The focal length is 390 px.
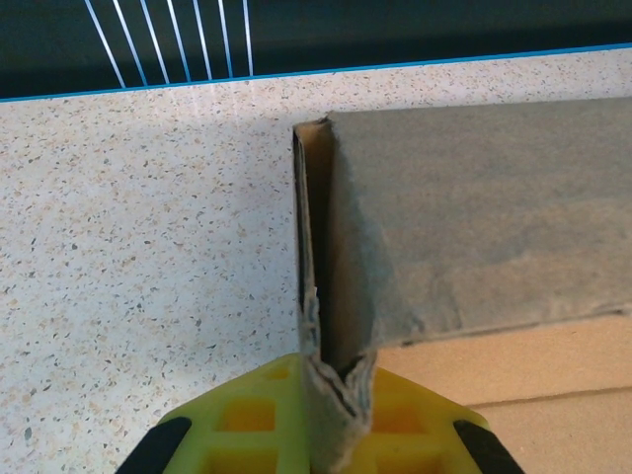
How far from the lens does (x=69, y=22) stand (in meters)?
0.277

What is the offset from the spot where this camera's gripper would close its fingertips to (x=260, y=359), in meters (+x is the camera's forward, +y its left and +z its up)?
(0.122, 0.033, -0.035)

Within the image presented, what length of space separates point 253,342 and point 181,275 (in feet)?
0.204

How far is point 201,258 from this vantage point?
9.58 inches

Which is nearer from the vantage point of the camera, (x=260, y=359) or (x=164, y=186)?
(x=260, y=359)

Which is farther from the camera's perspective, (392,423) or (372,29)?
(372,29)

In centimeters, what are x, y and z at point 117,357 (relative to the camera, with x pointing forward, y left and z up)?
(21.1, 11.0, -6.7)

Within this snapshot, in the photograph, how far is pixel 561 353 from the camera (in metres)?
0.168

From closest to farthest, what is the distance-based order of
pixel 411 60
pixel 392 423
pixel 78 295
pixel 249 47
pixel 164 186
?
pixel 392 423 → pixel 78 295 → pixel 164 186 → pixel 249 47 → pixel 411 60

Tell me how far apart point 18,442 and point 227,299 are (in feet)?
0.398

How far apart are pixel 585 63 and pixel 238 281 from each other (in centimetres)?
39.3

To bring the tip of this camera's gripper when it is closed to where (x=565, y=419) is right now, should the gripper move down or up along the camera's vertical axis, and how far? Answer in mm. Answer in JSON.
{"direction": "down", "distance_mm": 58}

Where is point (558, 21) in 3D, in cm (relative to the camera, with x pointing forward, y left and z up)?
(37.4, -23.8, 21.2)

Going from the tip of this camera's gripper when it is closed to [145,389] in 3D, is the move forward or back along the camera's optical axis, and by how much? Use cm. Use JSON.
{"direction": "forward", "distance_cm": 11.1}

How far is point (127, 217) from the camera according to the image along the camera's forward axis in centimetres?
25.4

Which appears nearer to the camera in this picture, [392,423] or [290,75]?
[392,423]

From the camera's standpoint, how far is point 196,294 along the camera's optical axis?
0.231 meters

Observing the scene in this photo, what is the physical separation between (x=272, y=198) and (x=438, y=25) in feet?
0.767

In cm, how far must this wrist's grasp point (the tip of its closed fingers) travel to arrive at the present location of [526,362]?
12.2

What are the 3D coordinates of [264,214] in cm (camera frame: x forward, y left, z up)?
(26.2, 3.5, 1.5)

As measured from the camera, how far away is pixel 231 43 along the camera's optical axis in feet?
1.044

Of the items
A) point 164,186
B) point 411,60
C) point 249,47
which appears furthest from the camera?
point 411,60

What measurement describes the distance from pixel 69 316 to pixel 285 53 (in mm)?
265

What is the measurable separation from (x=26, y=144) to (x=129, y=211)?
0.338ft

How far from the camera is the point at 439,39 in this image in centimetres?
36.2

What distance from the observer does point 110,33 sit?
0.289 meters

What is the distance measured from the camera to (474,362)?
0.164m
